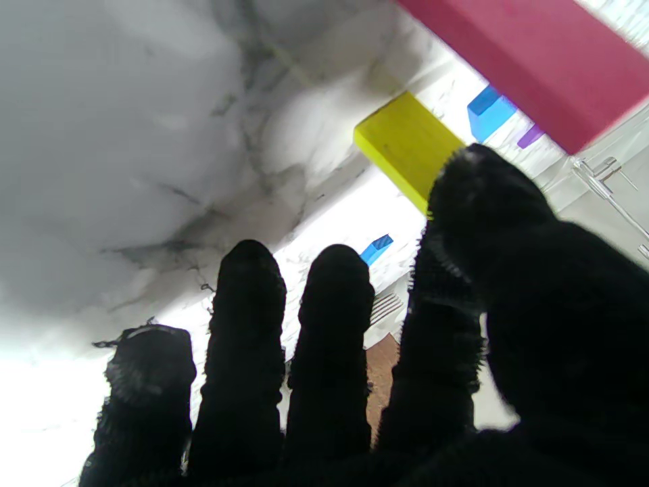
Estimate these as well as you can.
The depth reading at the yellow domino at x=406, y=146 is 4 in.
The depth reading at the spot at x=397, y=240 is 12 in.
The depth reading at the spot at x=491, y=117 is 6 in.
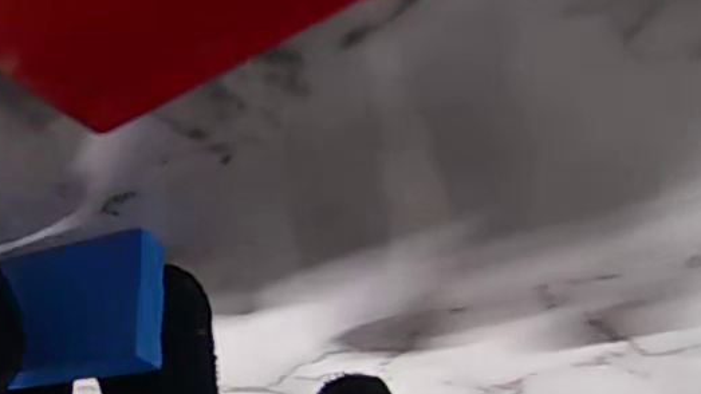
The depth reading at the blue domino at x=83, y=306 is 4 in.
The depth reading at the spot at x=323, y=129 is 4 in.
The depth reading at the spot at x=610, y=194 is 4 in.
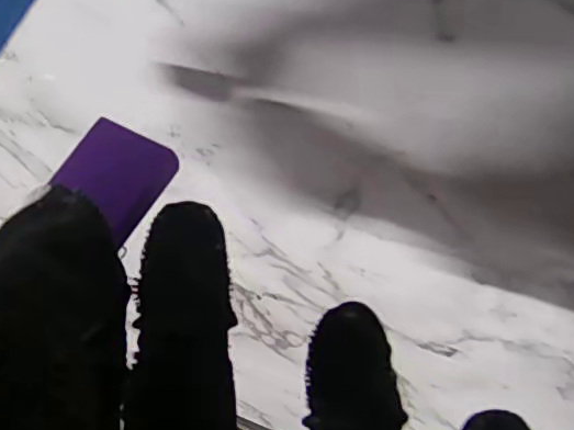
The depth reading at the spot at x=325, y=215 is 6 in.
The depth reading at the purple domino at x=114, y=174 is 5 in.
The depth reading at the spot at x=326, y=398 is 5 in.
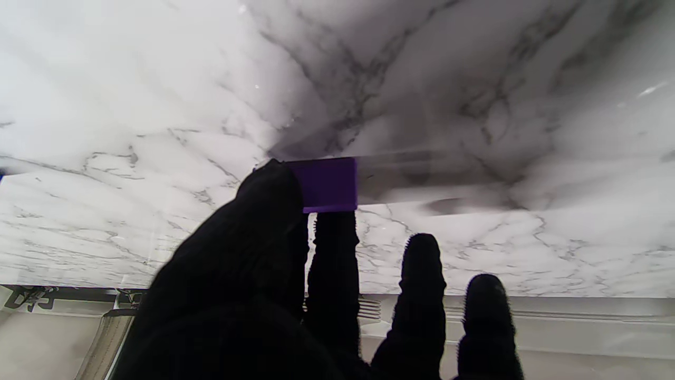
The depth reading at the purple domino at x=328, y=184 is 4 in.
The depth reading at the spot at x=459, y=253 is 9 in.
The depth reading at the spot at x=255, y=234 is 3 in.
